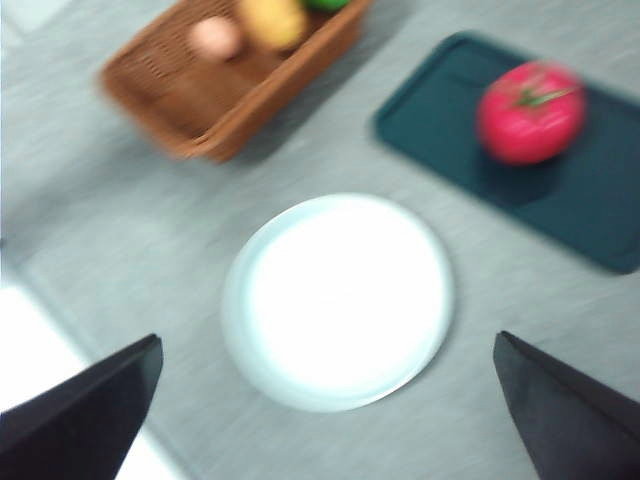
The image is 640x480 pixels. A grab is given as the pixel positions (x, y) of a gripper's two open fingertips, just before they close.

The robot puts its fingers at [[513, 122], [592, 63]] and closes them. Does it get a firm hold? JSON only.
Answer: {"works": false, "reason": "finger_hits_object"}

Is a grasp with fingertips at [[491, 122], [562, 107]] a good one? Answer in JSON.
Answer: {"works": false, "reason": "too_narrow"}

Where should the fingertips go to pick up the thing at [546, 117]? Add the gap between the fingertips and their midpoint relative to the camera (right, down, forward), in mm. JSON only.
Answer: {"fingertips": [[472, 112], [586, 128]], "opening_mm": 90, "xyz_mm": [166, -99, 377]}

